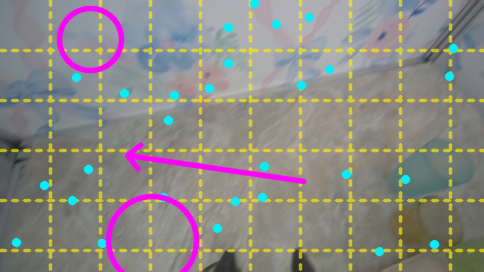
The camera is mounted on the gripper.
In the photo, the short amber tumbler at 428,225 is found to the right of the gripper.
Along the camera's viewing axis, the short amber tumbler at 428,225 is 324 millimeters out.
